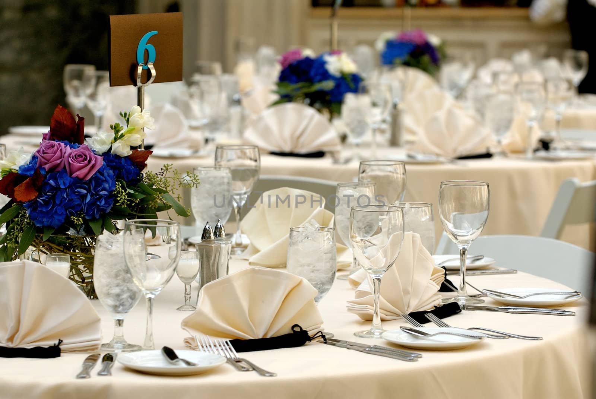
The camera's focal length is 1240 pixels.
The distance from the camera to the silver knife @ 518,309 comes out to 1.95 meters.
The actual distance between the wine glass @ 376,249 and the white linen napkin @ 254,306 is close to 0.19 meters.
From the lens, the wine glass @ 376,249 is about 1.78 meters away.
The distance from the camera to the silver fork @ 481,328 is 1.82 meters.
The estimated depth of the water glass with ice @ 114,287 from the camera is 1.70 meters.
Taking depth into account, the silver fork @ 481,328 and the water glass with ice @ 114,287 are 0.54 meters apart.
